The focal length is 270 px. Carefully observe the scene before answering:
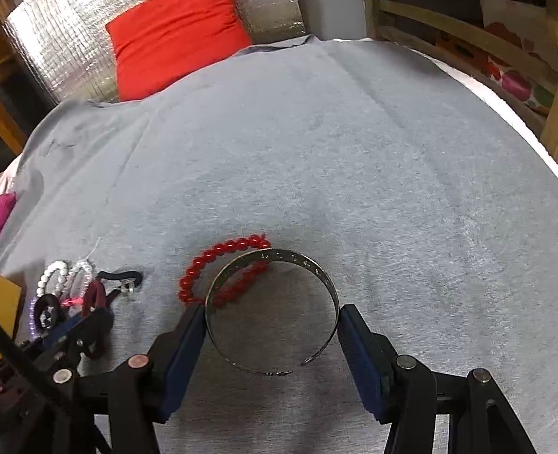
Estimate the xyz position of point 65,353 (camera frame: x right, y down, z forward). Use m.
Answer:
(-0.127, 0.074, 0.113)

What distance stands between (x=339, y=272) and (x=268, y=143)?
0.150 meters

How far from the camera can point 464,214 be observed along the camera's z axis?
0.166 m

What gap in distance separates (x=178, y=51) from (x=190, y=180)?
548 mm

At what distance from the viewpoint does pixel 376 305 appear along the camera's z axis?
0.488 feet

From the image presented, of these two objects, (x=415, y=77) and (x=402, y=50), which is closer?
(x=415, y=77)

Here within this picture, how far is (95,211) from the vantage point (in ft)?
0.939

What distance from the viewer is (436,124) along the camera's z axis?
0.744ft

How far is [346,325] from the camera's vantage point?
10.3 centimetres

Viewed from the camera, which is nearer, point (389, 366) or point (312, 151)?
point (389, 366)

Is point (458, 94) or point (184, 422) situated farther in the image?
point (458, 94)

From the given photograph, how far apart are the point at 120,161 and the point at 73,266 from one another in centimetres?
17.7

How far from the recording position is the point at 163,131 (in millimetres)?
354

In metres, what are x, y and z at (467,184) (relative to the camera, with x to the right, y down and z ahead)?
(0.152, -0.035, 0.180)

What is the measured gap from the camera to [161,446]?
0.119 metres

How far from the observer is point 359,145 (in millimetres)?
228

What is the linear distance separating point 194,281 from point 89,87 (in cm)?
103.2

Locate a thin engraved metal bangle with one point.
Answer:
(300, 261)
